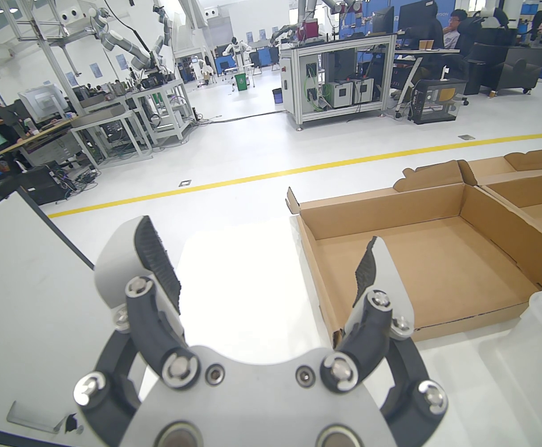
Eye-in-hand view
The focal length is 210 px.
camera depth of the spot at pixel x=401, y=54	259 centimeters
the spot at pixel x=264, y=119 depth from viewpoint	355 centimeters
the spot at pixel x=175, y=92 depth value	364 centimeters
